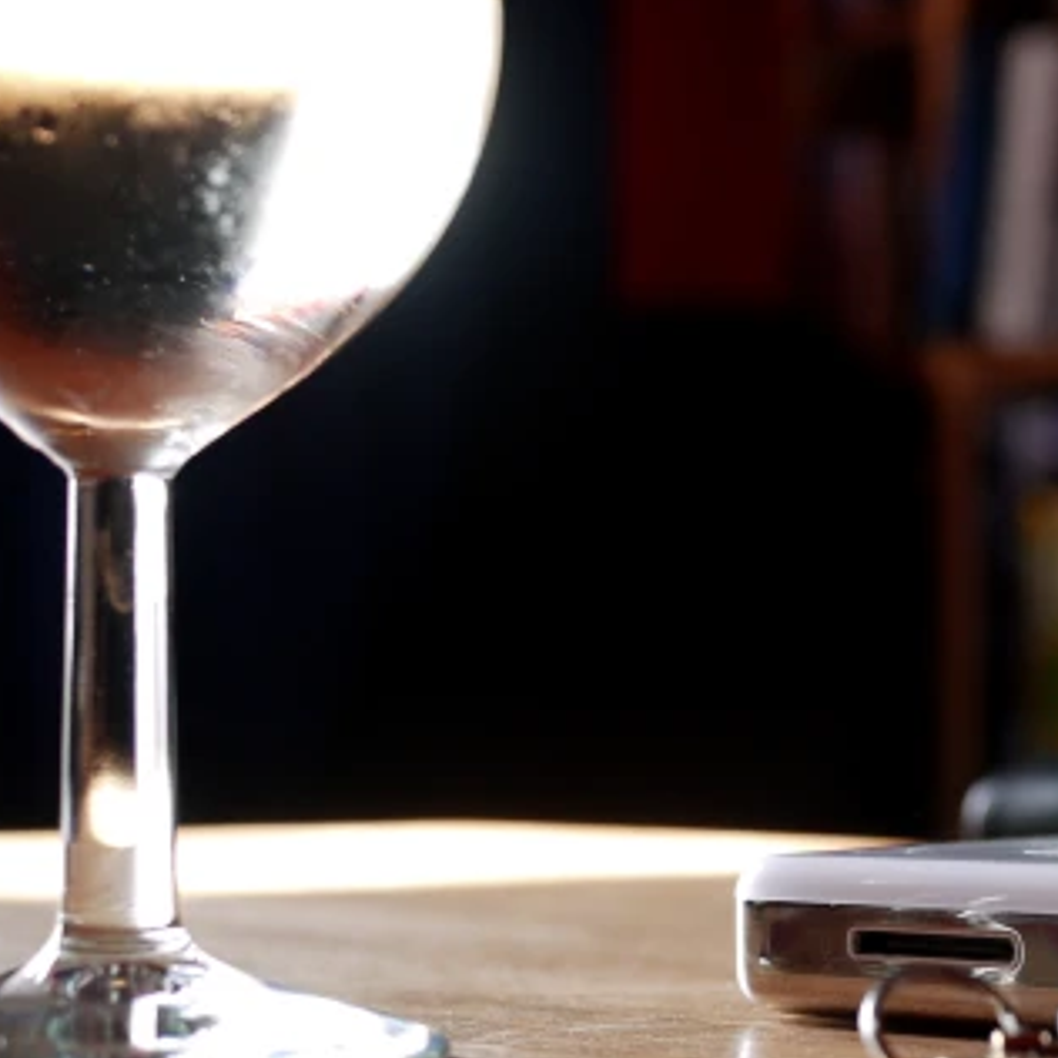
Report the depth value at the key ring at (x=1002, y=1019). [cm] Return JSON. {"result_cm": 40}
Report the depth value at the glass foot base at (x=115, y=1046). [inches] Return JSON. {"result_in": 15}
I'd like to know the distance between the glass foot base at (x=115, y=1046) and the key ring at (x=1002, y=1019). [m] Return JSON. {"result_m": 0.09}
